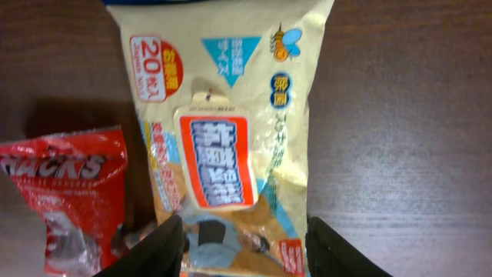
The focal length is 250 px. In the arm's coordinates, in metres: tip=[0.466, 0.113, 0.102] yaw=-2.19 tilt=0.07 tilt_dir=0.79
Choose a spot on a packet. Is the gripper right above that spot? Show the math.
Packet: at (230, 131)
Where the gripper would land: (251, 154)
Offset right in the image ≈ -0.013 m
Offset up in the image ≈ 0.014 m
Image right, in the arm's axes = (cos(yaw), sin(yaw)) = (cos(-2.19), sin(-2.19)) = (-0.580, -0.814)
Image up, in the arm's axes = (-sin(yaw), cos(yaw)) = (0.814, -0.580)
Move = offset right × image right + offset up × image up = -0.013 × (-0.580, -0.814) + 0.014 × (0.814, -0.580) = (0.019, 0.002) m
Target = tip + move = (0.466, 0.113) + (0.019, 0.002) = (0.485, 0.115) m
Length of the move = √(0.019² + 0.002²) = 0.019 m
Lined up (within 0.02 m)? 0.019 < 0.02, so yes
